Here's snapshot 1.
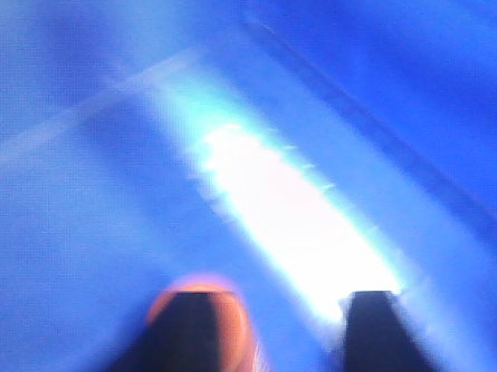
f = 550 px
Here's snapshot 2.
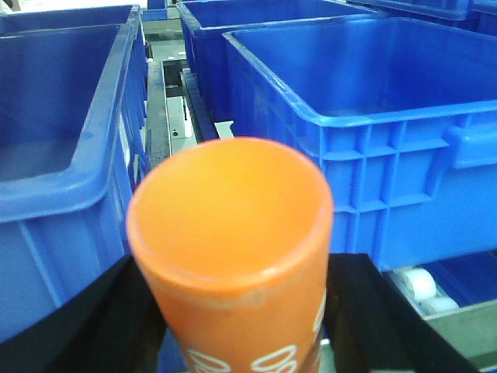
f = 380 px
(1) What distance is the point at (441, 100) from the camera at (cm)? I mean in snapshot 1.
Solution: 31.6cm
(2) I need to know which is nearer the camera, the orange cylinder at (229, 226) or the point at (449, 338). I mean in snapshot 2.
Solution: the orange cylinder at (229, 226)
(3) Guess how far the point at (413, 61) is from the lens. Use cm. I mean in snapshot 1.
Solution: 31.8cm
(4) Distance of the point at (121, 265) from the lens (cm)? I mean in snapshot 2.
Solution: 10.1cm
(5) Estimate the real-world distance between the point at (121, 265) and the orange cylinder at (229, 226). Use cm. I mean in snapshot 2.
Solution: 3.8cm
